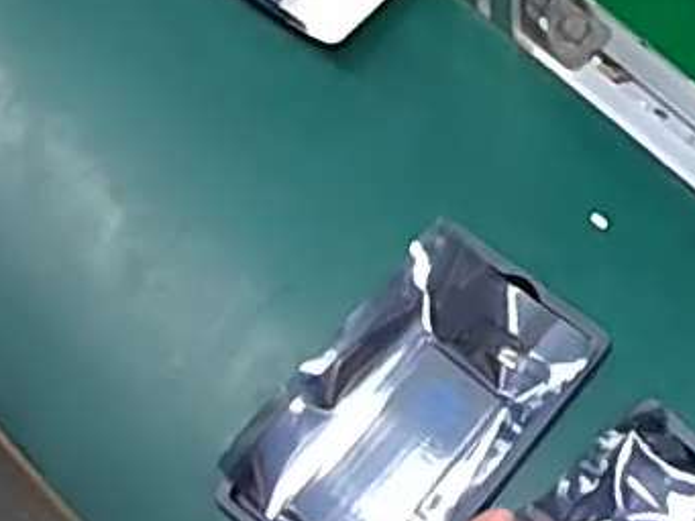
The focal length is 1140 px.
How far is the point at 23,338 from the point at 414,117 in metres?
0.204

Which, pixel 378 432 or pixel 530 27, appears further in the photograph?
pixel 530 27

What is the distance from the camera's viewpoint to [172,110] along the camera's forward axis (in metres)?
0.550

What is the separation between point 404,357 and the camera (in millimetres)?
483

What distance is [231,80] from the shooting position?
548mm

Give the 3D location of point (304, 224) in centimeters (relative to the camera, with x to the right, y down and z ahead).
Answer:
(-1.9, -1.6, 52.0)

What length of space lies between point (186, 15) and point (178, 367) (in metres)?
0.168

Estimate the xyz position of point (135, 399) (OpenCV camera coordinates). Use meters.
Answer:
(-0.092, 0.061, 0.504)

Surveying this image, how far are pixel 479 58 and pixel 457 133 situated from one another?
0.041 meters

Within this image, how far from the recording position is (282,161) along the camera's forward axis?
53.5 cm

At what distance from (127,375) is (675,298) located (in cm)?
24.4

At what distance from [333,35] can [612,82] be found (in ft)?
0.436

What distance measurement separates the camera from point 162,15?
0.558 m

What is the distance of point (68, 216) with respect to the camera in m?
0.541

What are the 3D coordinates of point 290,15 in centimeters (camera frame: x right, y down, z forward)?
(-2.6, -11.3, 54.4)

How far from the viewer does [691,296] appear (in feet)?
1.609

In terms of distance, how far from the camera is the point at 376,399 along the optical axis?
1.566 ft

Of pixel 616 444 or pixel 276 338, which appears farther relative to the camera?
pixel 276 338

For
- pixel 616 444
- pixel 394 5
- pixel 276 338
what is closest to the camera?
pixel 616 444

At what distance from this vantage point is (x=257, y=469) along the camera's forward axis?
471 millimetres

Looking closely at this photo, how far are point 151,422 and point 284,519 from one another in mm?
75

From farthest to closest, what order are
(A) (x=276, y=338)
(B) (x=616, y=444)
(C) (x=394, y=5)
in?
(C) (x=394, y=5), (A) (x=276, y=338), (B) (x=616, y=444)

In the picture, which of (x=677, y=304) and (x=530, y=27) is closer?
(x=677, y=304)
